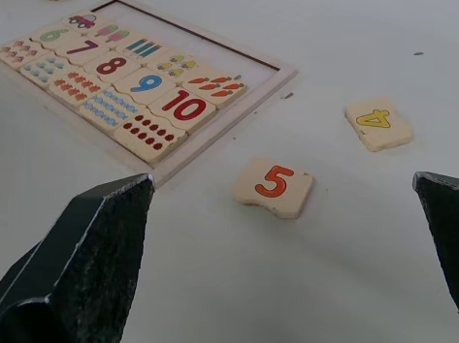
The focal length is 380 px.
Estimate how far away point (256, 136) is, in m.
0.219
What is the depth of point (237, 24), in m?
0.303
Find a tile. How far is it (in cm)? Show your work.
Pixel: (268, 185)
Endpoints: (238, 175), (305, 199)
Size in the image = √((305 − 238)² + (199 − 175)²) = 71 px
Real size ≈ 3.7 cm
Depth = focal length × real size / size in the image = 380 × 3.7 / 71 = 19.8 cm
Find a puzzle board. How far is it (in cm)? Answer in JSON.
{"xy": [151, 86], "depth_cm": 24.9}
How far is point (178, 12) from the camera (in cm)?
32.0
